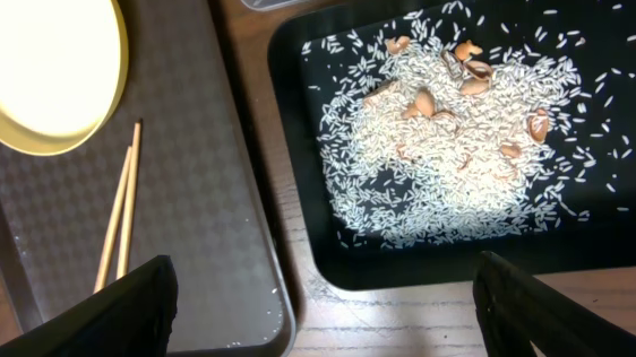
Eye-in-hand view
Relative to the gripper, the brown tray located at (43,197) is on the left.
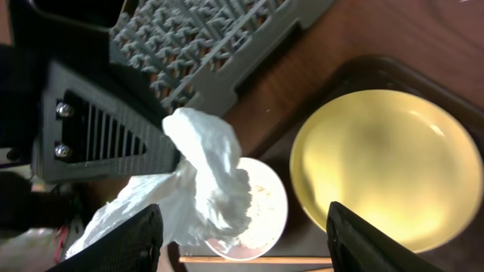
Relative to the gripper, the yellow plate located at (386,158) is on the right.
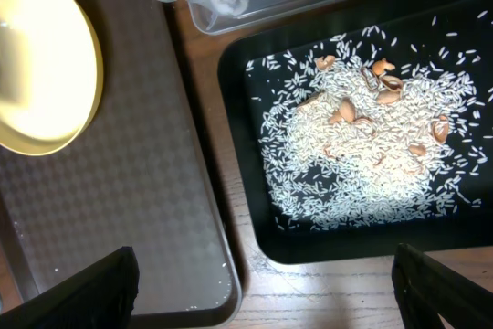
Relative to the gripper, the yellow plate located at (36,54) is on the left.
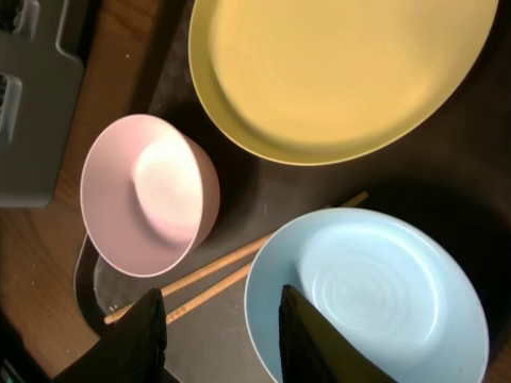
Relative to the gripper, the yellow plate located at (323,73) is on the right.
